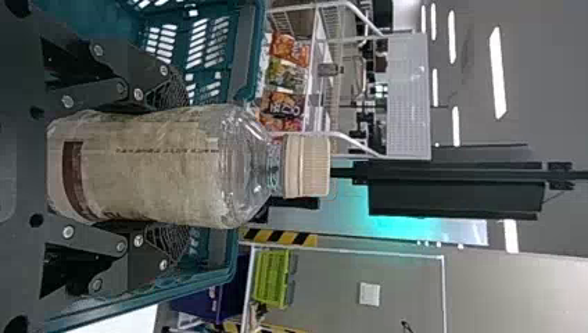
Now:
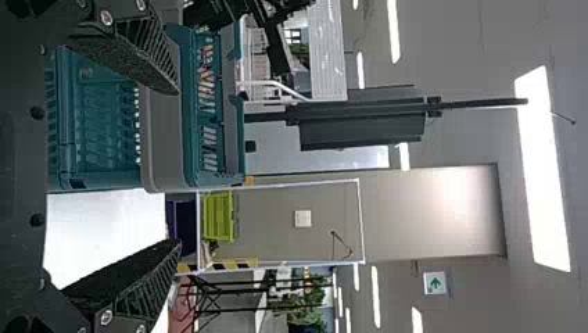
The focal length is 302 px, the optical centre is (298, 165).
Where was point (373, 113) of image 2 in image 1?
[467, 178]
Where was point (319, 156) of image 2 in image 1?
[397, 222]
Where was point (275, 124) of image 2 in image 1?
[347, 179]
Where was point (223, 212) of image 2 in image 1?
[277, 273]
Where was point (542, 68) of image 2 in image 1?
out of view
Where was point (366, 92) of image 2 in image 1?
[460, 151]
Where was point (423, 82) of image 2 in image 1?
[538, 142]
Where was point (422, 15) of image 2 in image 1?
[536, 66]
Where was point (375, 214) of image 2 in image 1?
[465, 306]
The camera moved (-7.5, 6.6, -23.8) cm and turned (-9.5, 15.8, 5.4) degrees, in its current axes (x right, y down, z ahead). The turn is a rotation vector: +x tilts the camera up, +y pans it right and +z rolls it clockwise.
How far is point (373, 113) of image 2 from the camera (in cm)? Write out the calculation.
Match in image 1: (467, 178)
Lens distortion: small
Corrected for the turn = (467, 178) rotated by (9.5, -15.8, -5.4) degrees = (369, 118)
Shift in y = 118 - 113 = 5 px, too small to triangulate
Estimated depth ≈ 163.2 cm
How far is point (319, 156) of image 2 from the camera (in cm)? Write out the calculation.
Match in image 1: (397, 222)
Lens distortion: small
Corrected for the turn = (397, 222) rotated by (9.5, -15.8, -5.4) degrees = (312, 164)
Shift in y = 164 - 156 = 8 px, too small to triangulate
Estimated depth ≈ 239.6 cm
